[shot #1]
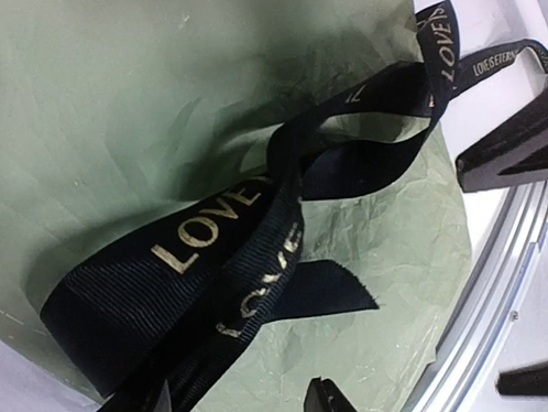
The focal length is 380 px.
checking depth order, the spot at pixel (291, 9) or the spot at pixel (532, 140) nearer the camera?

the spot at pixel (532, 140)

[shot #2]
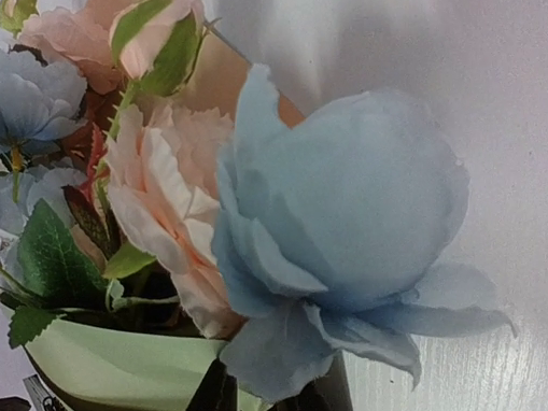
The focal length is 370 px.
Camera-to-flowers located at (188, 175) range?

about 8.1 centimeters

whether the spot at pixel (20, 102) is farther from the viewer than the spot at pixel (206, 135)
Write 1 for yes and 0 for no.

1

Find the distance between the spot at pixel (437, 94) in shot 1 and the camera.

about 14.6 centimeters

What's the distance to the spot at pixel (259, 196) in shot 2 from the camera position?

about 6.3 centimeters

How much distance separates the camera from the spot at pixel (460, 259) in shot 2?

about 9.9 centimeters

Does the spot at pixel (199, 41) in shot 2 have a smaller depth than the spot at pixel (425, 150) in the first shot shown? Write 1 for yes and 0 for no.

1

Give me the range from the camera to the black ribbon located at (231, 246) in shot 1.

about 8.8 centimeters

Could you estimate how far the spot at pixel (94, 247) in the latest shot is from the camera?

about 10.4 centimeters

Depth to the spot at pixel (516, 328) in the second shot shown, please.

about 9.1 centimeters

